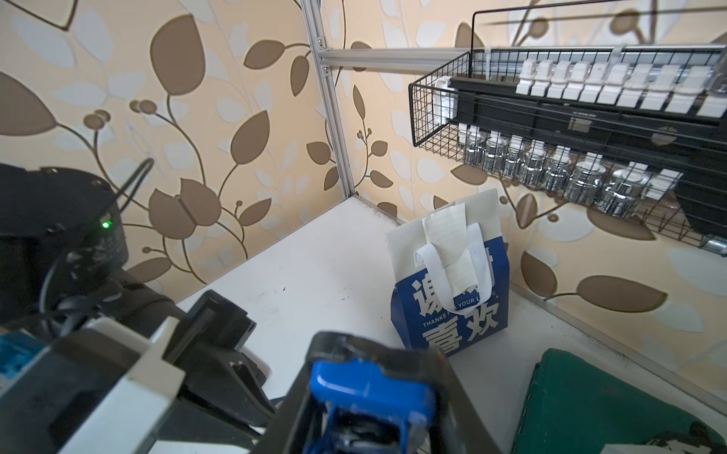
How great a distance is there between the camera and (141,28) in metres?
0.504

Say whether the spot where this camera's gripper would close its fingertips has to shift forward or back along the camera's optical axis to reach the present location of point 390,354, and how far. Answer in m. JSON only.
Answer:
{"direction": "back", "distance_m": 0.028}

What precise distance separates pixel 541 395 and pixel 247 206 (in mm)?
793

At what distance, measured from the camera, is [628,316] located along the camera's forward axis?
43.3 centimetres

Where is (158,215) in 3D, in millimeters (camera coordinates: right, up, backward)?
(-531, 15, -639)

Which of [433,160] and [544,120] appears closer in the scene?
[544,120]

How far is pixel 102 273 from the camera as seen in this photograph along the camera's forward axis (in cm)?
18.4

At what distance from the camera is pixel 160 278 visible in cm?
69.5

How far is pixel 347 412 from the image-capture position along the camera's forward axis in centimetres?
6.3

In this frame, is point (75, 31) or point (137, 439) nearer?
point (137, 439)

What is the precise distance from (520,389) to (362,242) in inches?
18.49

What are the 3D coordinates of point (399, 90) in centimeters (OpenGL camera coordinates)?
(6.9, 28.6, -59.1)

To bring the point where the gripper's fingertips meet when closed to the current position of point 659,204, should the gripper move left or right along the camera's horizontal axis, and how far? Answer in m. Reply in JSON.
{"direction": "right", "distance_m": 0.252}

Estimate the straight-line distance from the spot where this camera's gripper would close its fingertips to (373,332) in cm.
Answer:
46.7

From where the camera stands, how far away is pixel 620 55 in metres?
0.288

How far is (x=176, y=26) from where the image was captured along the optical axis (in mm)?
533

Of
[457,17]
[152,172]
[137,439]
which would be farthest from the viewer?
[152,172]

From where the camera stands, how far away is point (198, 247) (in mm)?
731

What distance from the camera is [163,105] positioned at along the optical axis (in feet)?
1.862

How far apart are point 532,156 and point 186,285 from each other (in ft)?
2.921

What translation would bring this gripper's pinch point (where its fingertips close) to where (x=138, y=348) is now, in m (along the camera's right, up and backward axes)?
(-0.110, -0.005, -0.025)

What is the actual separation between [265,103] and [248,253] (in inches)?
17.26

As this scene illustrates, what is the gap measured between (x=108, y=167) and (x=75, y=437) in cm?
66.7

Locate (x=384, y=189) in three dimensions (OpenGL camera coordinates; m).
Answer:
(0.049, 0.098, -0.808)

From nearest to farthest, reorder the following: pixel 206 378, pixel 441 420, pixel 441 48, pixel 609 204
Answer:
pixel 441 420, pixel 206 378, pixel 609 204, pixel 441 48

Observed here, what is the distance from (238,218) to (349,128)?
0.428m

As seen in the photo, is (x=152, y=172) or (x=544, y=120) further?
(x=152, y=172)
